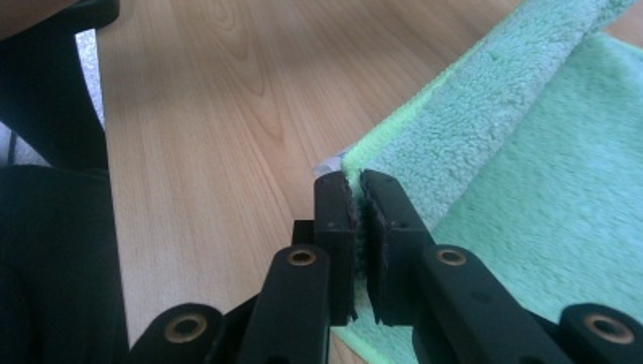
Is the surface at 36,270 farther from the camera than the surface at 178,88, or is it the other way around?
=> The surface at 178,88.
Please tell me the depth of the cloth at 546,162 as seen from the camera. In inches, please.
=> The cloth at 546,162 sits about 7.1 inches away.
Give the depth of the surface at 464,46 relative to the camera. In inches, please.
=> That's 9.1 inches.
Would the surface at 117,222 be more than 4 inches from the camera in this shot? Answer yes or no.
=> yes
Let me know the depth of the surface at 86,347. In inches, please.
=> Looks like 7.0 inches.
